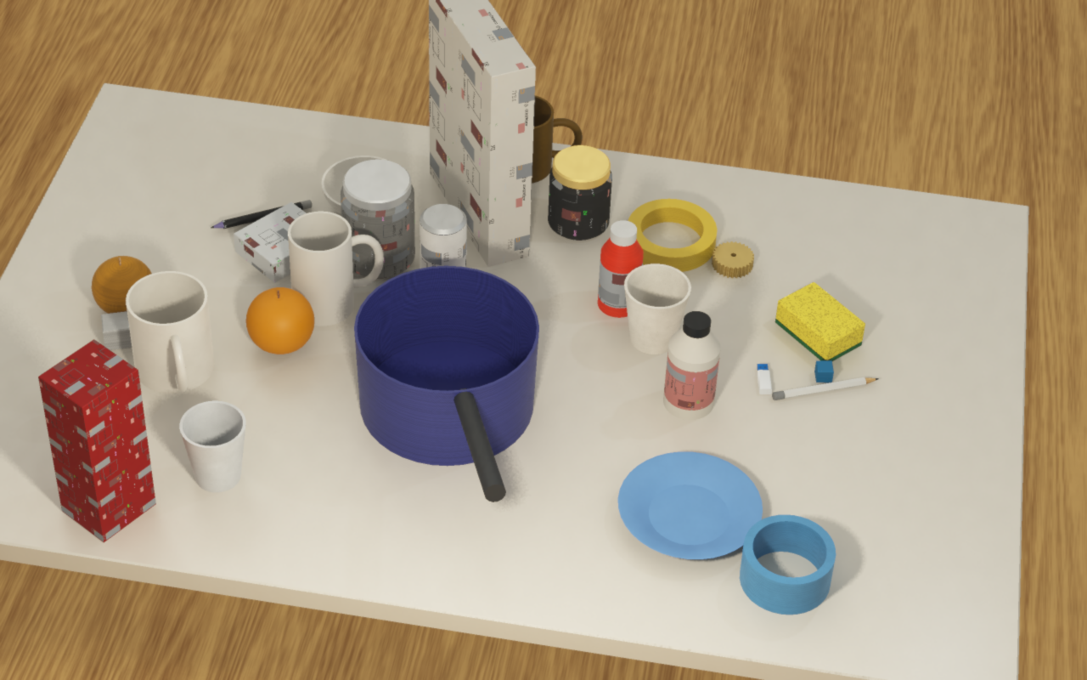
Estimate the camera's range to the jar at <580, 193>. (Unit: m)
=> 2.62
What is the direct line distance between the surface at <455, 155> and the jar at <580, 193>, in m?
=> 0.16
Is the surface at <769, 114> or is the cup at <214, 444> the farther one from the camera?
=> surface at <769, 114>
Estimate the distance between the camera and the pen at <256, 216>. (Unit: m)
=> 2.67
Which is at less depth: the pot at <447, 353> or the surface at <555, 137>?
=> pot at <447, 353>
